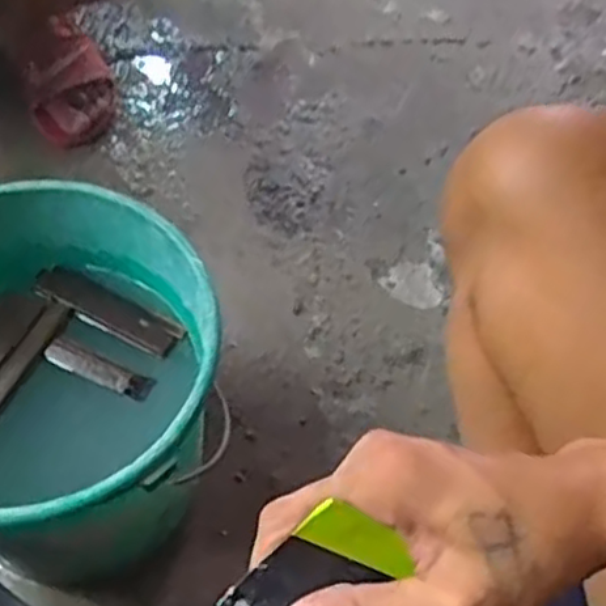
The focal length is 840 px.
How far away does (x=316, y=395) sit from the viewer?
85.8 cm

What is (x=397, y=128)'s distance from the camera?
3.556 feet

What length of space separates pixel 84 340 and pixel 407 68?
664 millimetres

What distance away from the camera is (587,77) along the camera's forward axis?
3.793ft

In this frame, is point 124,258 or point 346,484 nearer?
point 346,484

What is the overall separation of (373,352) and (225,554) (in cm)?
26.3

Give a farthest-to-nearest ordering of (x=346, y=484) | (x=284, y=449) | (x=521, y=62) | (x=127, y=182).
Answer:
1. (x=521, y=62)
2. (x=127, y=182)
3. (x=284, y=449)
4. (x=346, y=484)

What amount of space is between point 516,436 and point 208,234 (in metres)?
0.549

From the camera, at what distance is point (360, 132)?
1.072 meters

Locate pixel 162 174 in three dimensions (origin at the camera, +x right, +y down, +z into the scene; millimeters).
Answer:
(-168, -154, 1003)

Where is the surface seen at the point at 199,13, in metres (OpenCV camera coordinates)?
(-0.152, -0.423, 1.236)

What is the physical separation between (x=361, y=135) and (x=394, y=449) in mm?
809

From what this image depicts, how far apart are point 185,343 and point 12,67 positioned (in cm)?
57.8

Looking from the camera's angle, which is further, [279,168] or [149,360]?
[279,168]

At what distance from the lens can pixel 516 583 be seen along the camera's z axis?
290 mm

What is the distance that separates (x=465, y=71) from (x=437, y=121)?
0.362ft

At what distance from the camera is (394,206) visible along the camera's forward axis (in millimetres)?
1009

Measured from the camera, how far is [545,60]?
3.888 ft

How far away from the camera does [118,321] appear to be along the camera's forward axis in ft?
2.312

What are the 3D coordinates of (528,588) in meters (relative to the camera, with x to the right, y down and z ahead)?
(0.078, 0.099, 0.291)

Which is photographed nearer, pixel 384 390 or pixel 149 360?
pixel 149 360

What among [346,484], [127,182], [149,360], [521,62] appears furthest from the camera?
[521,62]

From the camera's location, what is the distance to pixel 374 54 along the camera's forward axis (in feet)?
3.859
